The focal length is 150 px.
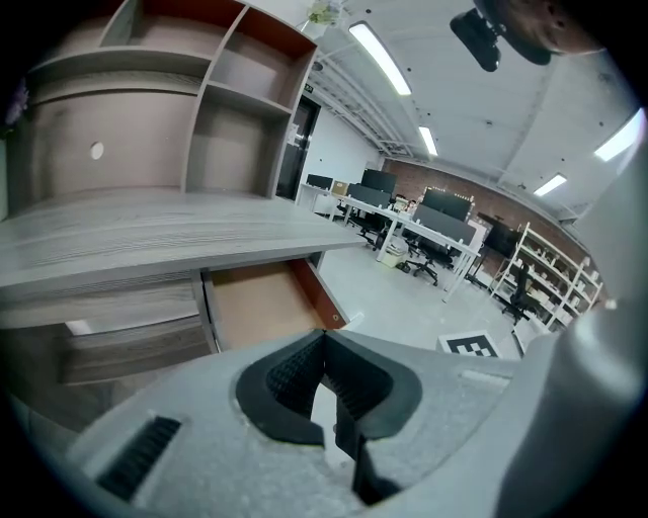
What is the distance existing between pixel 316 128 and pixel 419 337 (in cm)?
409.2

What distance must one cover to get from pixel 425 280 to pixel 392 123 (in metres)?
3.58

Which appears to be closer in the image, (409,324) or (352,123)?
(409,324)

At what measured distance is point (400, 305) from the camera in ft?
4.72

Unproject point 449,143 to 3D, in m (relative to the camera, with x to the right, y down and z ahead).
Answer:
(2.895, -2.568, 2.466)

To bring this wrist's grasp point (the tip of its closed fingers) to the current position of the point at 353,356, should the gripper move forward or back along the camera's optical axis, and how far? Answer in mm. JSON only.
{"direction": "back", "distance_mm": 37}

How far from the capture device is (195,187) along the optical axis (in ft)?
1.16

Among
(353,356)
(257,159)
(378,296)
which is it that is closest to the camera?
(353,356)

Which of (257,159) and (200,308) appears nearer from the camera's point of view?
(200,308)

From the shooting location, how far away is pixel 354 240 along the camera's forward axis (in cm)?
28.4

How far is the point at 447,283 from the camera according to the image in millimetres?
2359

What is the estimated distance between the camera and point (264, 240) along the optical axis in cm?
17.2

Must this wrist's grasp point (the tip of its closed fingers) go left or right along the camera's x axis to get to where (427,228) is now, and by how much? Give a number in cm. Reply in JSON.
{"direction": "right", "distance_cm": 135.9}

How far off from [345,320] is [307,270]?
0.12 metres

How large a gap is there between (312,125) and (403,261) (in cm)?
341.5

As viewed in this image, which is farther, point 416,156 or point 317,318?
point 416,156

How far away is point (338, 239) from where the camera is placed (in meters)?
0.26

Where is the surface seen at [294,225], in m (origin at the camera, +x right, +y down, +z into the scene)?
(-0.052, -0.050, 0.262)

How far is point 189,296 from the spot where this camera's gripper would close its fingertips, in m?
0.18

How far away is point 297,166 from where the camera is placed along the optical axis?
319.0cm

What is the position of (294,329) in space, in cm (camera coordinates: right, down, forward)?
(-5.3, 13.4, 25.0)

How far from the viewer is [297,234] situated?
222mm

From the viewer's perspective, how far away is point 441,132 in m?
2.23

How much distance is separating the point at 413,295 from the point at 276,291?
1890 millimetres

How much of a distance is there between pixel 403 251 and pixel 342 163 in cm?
298.0

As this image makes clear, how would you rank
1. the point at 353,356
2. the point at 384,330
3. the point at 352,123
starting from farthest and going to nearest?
the point at 352,123 → the point at 384,330 → the point at 353,356

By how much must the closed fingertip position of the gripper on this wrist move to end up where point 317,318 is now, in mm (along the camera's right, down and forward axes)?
(-21, 72, 172)
